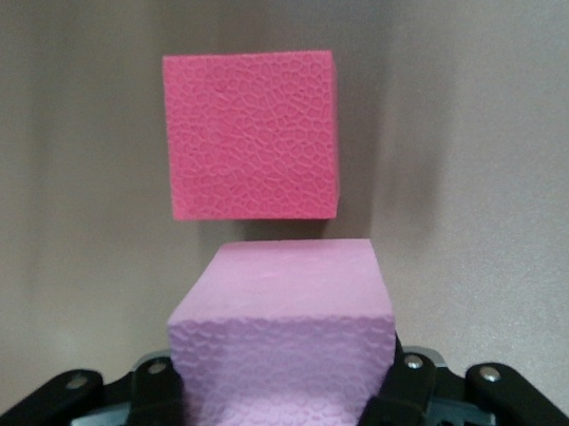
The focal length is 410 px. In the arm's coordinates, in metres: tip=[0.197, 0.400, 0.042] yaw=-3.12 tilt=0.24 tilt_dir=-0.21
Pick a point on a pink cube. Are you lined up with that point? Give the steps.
Pink cube: at (282, 342)
Spot straight below the gripper: (296, 323)
Offset right in the picture ≈ 0.013 m, ignoring height (the point only appears left of the landing spot because of the viewpoint)
Offset up in the picture ≈ 0.020 m, ignoring height (the point only appears below the landing spot because of the viewpoint)
Picture right, in the arm's axes = (cos(yaw), sin(yaw)) = (cos(-3.12), sin(-3.12)) = (-1.000, -0.022)
Picture up, in the arm's axes = (-sin(yaw), cos(yaw)) = (0.022, -1.000)
Move = offset right × picture right + offset up × picture up = 0.013 × (-1.000, -0.022) + 0.020 × (0.022, -1.000) = (-0.013, -0.020) m
Goal = tip + move = (0.197, 0.400) + (-0.013, -0.020) = (0.184, 0.380) m
Length of the move = √((-0.013)² + (-0.020)²) = 0.024 m
Lined up (within 0.02 m)? 0.024 ≥ 0.02, so no
